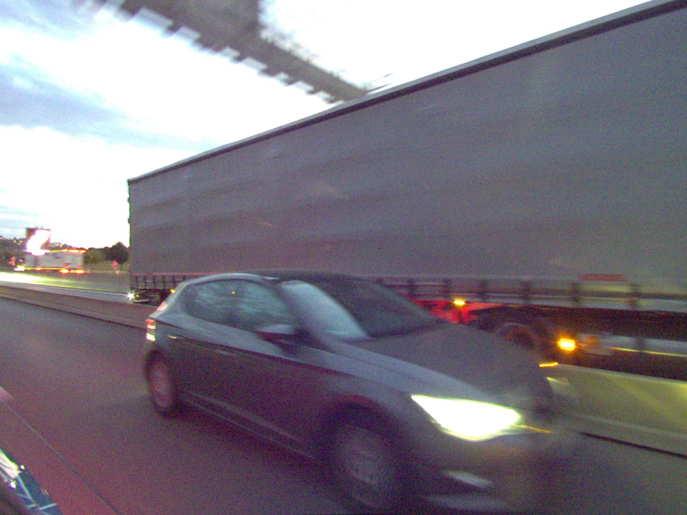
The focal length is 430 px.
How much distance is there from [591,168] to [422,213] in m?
2.13

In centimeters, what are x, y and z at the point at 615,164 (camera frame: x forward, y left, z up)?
(439, -283, 94)

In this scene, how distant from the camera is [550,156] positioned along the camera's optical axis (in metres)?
4.79

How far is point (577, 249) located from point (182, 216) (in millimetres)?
8691

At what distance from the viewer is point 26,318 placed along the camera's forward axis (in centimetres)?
1227

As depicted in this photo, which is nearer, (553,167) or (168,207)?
(553,167)

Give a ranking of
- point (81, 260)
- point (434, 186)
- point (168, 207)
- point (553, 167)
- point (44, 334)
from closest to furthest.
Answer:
point (553, 167)
point (434, 186)
point (44, 334)
point (168, 207)
point (81, 260)

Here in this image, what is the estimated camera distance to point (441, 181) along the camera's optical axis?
577cm

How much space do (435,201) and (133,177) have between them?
9.78 m

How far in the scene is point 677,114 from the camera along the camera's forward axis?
161 inches

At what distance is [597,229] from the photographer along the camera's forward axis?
4467mm

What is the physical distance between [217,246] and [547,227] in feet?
22.3

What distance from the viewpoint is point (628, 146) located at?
14.2 ft

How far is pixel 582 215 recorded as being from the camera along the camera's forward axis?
4505 mm

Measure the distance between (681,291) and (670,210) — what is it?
767 millimetres

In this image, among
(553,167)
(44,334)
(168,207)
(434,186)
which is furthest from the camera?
(168,207)

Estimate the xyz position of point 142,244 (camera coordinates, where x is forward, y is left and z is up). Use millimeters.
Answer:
(11935, 5529, 353)

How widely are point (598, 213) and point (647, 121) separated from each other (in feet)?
3.21

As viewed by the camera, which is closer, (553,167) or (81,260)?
(553,167)

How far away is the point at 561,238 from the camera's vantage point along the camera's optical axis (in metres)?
4.73

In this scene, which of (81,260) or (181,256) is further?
(81,260)

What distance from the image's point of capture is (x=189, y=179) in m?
10.2

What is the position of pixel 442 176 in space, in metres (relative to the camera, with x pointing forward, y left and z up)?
(5.73, -1.34, 1.06)
